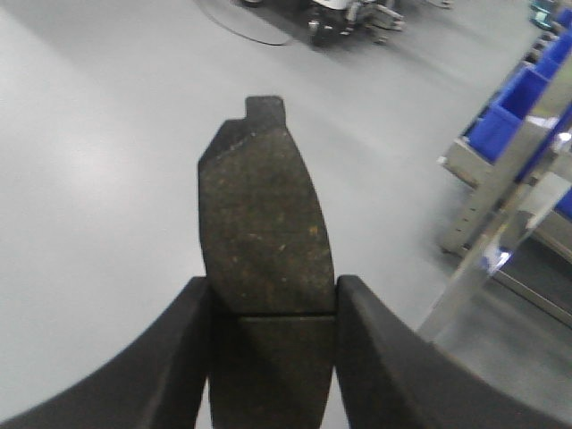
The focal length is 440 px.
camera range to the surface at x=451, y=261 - 148.7 centimeters
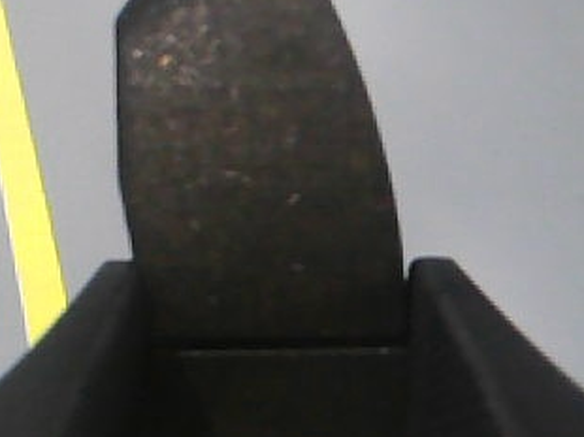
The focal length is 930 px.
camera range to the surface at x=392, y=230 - 12.1 centimeters
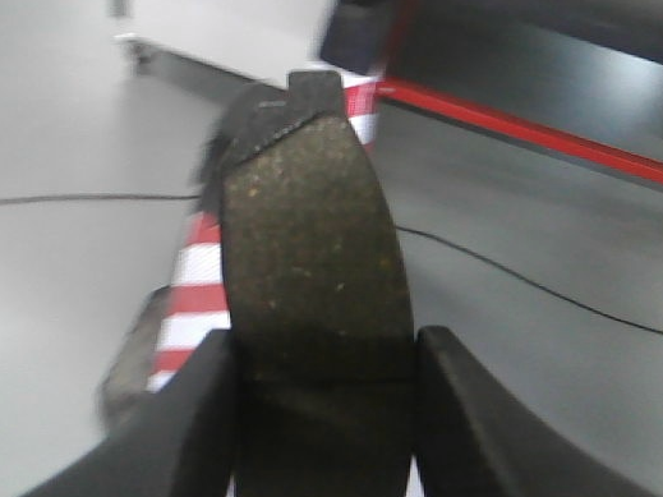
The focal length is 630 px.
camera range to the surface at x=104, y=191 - 148.1 centimeters
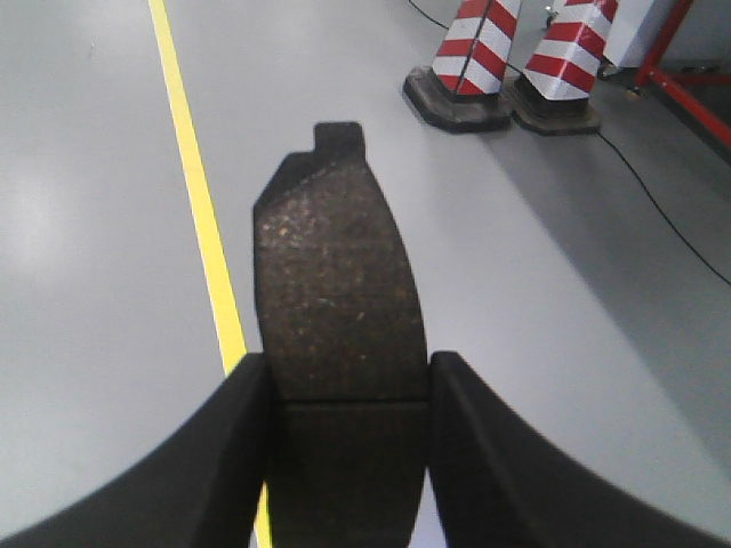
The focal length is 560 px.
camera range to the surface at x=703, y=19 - 234.5 centimeters
